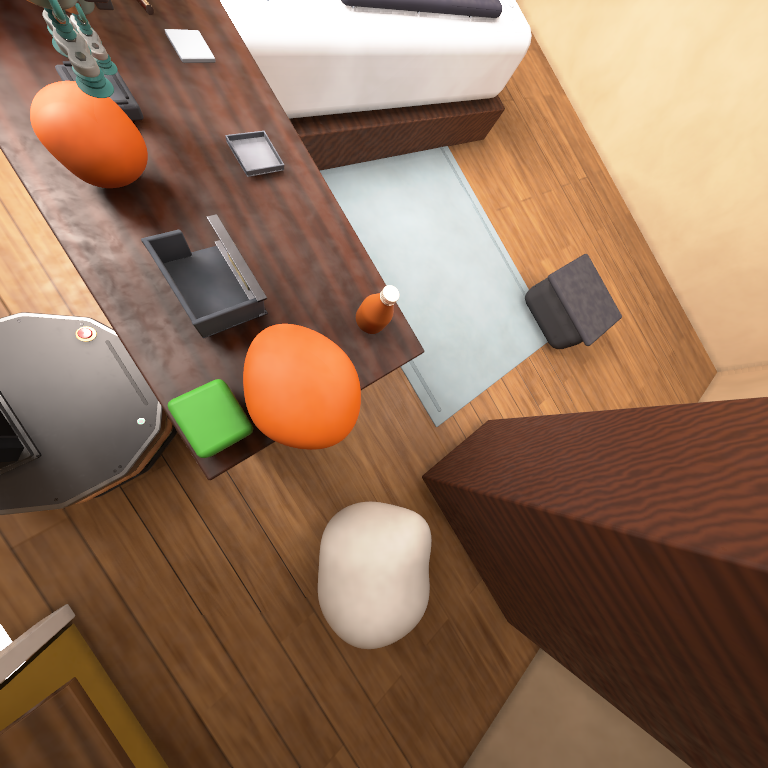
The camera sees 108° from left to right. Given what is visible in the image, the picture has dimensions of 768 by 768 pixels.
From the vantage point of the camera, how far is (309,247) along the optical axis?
2.033 feet

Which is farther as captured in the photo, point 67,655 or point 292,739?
point 292,739

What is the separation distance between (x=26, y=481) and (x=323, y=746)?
138.6 cm

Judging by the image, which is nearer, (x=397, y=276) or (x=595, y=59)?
(x=397, y=276)

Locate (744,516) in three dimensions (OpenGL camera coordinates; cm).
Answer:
(64.2, -23.6, -49.1)

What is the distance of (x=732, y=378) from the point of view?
256.9 cm

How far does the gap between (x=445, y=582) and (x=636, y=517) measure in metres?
1.054

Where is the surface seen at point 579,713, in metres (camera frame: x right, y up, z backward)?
(0.846, -1.426, -1.194)

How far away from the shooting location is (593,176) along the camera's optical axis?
8.453 feet

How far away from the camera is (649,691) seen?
781 millimetres

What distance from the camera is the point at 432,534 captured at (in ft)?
4.519

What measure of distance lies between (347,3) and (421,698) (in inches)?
111.27

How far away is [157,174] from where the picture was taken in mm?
533

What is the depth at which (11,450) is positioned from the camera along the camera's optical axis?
69.1 cm

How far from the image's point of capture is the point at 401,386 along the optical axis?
146.3cm

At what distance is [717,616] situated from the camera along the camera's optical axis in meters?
0.513

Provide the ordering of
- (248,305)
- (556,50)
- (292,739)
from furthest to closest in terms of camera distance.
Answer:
(556,50)
(292,739)
(248,305)

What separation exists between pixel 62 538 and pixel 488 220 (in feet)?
8.658

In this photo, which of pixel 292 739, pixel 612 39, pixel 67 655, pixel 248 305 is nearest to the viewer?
pixel 248 305

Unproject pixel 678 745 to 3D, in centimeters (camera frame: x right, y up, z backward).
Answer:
(85.0, -104.3, -79.6)

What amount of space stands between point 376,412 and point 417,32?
5.526 ft

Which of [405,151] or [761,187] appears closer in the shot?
[405,151]

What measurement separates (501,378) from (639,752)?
5.196 feet
